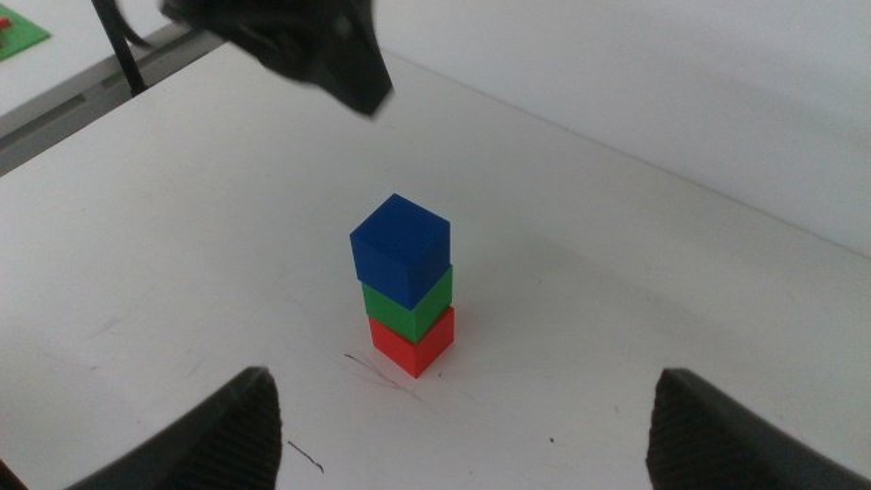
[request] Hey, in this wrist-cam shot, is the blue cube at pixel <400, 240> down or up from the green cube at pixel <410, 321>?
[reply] up
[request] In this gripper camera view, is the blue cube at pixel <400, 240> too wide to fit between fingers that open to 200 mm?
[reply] no
